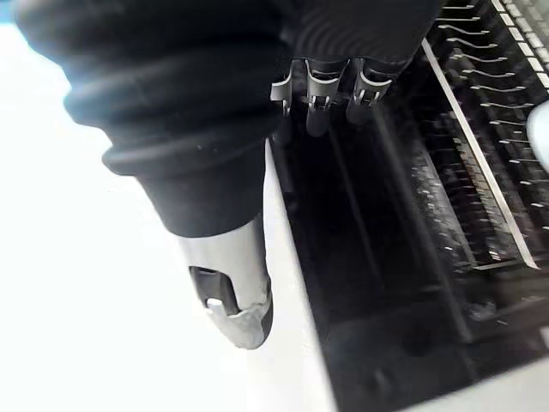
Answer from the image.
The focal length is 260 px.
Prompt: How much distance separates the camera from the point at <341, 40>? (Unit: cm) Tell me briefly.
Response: I'd estimate 6.8 cm.

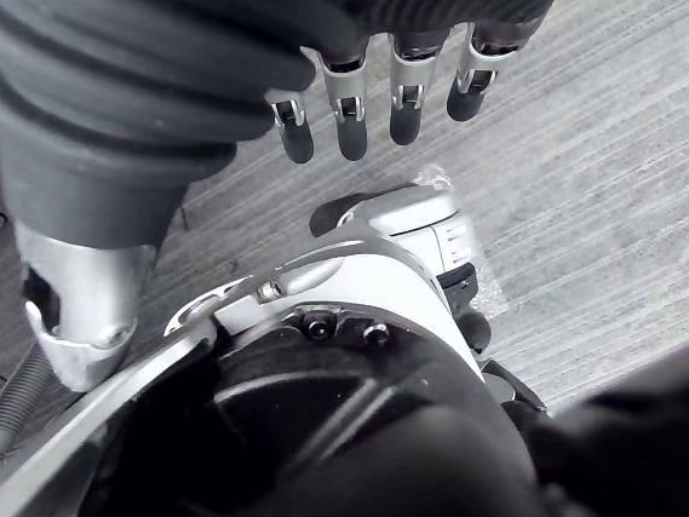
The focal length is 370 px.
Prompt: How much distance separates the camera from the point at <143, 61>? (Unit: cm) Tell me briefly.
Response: I'd estimate 4.7 cm.

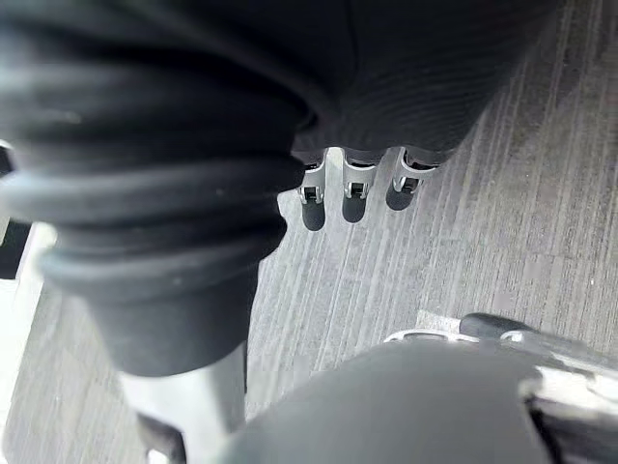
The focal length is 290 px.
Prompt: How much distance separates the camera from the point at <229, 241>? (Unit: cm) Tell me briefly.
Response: I'd estimate 6.0 cm.

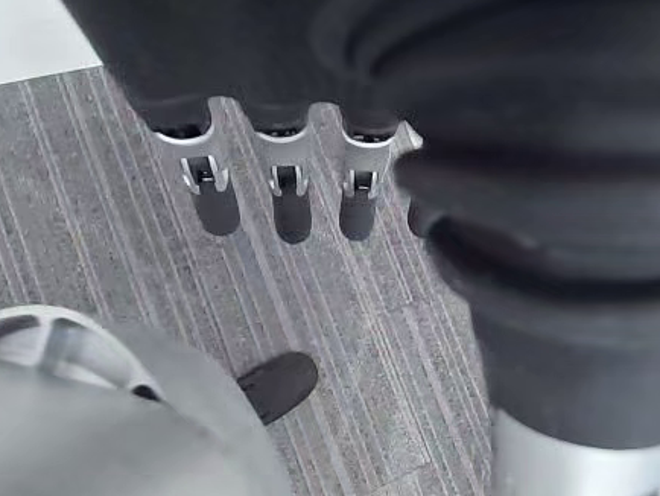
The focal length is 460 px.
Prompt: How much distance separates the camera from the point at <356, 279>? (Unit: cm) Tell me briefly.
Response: I'd estimate 53.8 cm.

